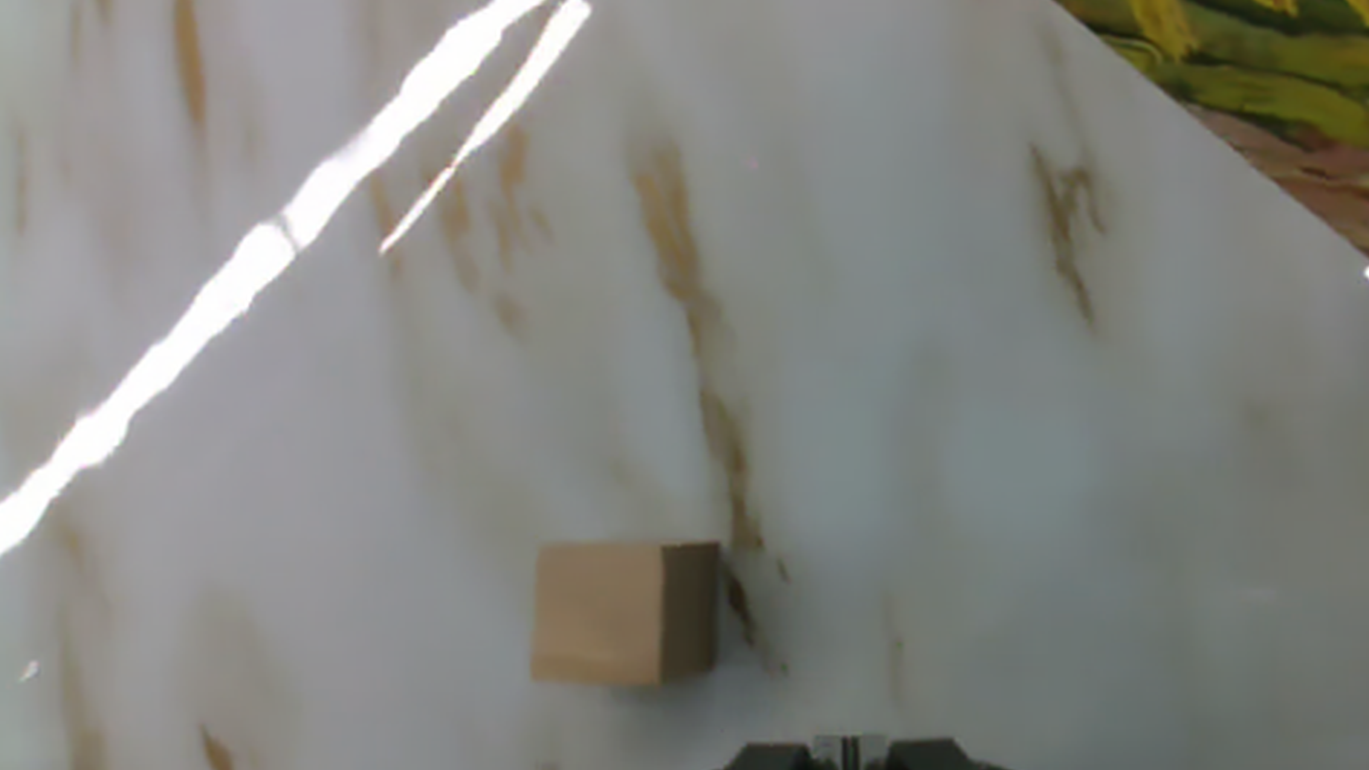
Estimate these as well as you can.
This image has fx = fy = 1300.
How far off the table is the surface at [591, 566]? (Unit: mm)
26
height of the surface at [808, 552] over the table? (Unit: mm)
0
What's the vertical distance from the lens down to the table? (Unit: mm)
294
